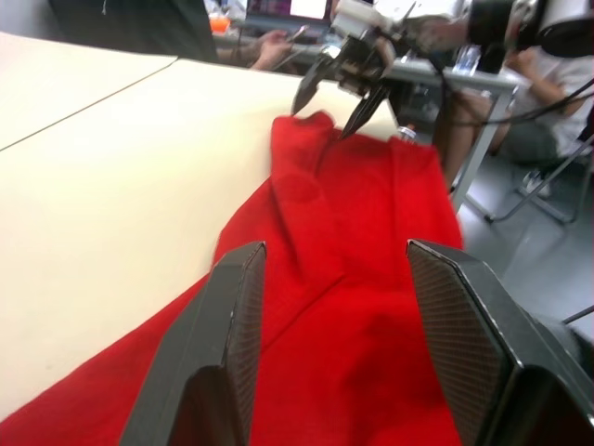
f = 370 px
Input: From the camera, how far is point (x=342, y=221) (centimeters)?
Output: Roughly 27.9 centimeters.
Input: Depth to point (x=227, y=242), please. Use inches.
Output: Roughly 9.1 inches.
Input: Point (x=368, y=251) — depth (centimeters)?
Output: Roughly 25.3 centimeters.
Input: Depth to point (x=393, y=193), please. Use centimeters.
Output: Roughly 32.4 centimeters.
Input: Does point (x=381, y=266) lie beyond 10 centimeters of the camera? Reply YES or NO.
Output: YES.
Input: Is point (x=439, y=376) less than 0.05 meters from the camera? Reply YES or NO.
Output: NO.
